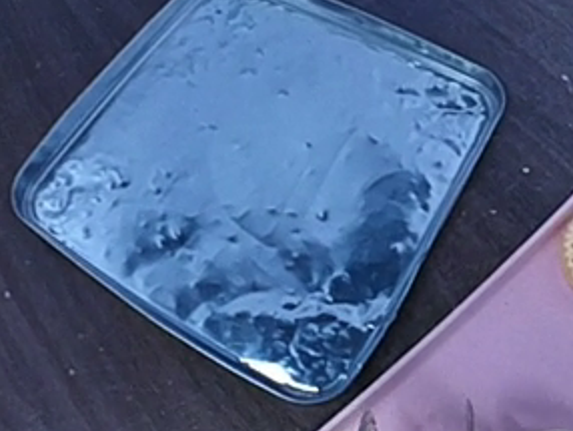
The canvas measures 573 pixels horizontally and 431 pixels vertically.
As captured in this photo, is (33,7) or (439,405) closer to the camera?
(439,405)

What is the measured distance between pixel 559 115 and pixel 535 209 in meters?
0.06

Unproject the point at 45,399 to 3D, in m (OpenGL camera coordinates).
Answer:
(-0.106, -0.082, -0.281)

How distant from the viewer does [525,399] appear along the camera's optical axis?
0.26 metres

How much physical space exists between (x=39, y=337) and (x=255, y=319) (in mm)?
100

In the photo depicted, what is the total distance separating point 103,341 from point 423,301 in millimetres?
140

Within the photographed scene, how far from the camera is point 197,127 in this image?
333 mm

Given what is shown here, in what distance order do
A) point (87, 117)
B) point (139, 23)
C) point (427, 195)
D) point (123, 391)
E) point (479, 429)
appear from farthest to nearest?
point (139, 23) > point (87, 117) > point (427, 195) > point (123, 391) > point (479, 429)

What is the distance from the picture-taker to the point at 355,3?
36.1cm

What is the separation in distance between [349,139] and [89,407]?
0.563 feet

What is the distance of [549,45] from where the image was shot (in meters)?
0.34

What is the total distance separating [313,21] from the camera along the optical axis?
355 mm

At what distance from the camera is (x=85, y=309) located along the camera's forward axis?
11.71 inches

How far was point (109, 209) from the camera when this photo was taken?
316mm

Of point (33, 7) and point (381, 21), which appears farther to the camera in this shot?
point (33, 7)

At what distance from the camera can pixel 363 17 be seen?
1.130ft

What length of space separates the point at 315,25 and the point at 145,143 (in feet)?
0.36

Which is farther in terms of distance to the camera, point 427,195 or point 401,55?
point 401,55

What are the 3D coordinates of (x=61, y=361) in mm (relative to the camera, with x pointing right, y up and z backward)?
(-100, -66, -288)

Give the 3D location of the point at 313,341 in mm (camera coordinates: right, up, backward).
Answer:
(10, -52, -280)

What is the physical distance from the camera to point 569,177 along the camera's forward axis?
303mm

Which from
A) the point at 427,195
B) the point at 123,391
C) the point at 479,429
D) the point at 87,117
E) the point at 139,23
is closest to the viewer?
the point at 479,429

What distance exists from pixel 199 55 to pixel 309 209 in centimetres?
10.8
